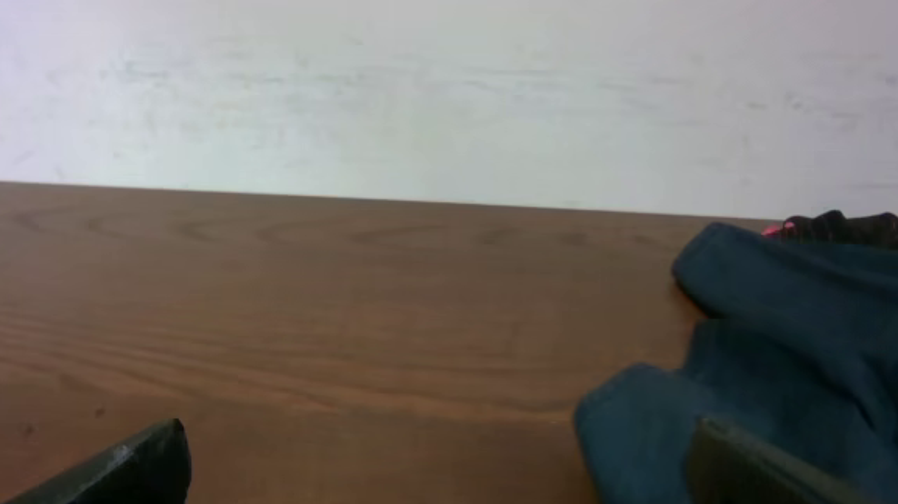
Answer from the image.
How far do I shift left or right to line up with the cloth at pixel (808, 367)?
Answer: Right 24.2 centimetres.
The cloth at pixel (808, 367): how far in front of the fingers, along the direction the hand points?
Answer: 19.9 centimetres.
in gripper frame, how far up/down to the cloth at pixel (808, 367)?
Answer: Down 11.9 centimetres.
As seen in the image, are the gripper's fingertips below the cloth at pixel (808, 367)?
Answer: Yes.
